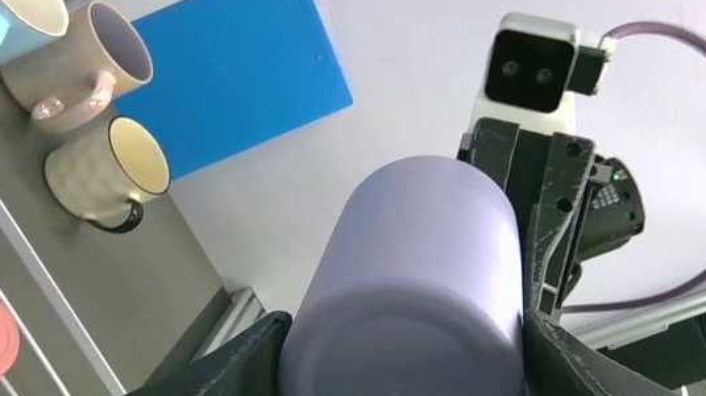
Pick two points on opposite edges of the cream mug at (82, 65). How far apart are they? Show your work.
Actual size ≈ 13.6 cm
Edges: (23, 105), (135, 30)
Size in pixels = √((135 - 23)² + (105 - 30)²) = 135 px
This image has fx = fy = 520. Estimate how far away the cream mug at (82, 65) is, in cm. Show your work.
Distance = focal length × actual size / size in pixels = 520 × 13.6 / 135 = 52.4 cm
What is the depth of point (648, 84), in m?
0.715
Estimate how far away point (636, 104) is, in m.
0.725
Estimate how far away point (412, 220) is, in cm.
15.6
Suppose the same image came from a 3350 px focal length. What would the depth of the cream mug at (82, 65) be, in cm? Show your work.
Distance = focal length × actual size / size in pixels = 3350 × 13.6 / 135 = 337.5 cm
